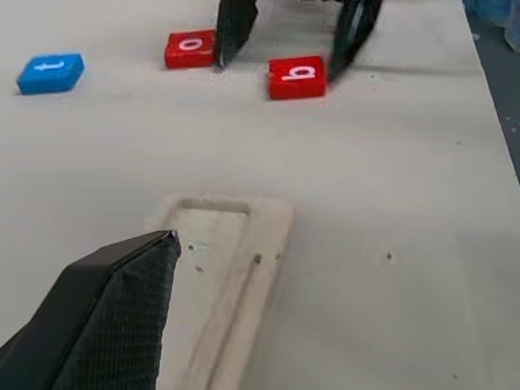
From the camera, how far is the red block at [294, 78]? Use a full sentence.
The distance between the lens and the red block at [294, 78] is 290 mm.

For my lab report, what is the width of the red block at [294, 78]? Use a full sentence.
To fit around the red block at [294, 78], the fingers should spread 30 mm.

